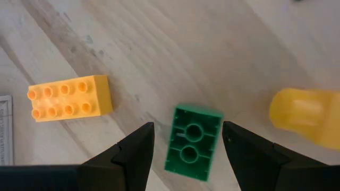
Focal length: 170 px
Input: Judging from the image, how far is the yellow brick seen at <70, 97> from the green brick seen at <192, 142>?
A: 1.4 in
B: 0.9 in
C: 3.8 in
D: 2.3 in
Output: C
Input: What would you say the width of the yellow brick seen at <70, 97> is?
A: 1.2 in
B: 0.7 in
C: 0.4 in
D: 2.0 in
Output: A
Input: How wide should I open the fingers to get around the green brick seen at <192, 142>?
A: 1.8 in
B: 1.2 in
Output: B
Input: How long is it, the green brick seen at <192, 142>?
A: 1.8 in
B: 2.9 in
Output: A
